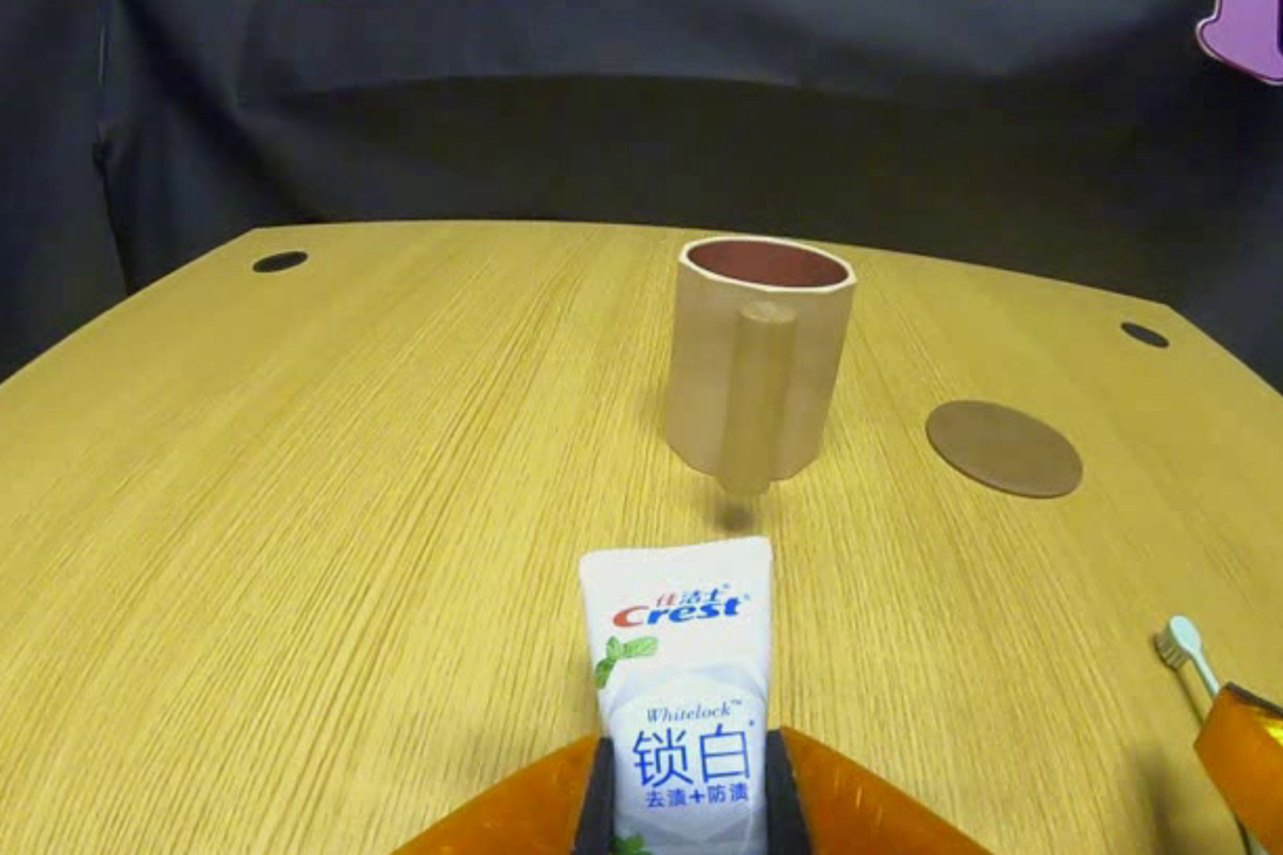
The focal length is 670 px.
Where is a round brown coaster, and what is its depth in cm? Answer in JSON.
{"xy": [1003, 447], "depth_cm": 31.9}
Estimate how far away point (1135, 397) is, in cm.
39.1
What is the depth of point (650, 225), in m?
0.593
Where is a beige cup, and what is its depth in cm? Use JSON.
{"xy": [759, 296], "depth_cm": 22.7}
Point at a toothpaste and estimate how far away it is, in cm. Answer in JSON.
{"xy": [676, 600], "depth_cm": 13.6}
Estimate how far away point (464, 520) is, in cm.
24.7
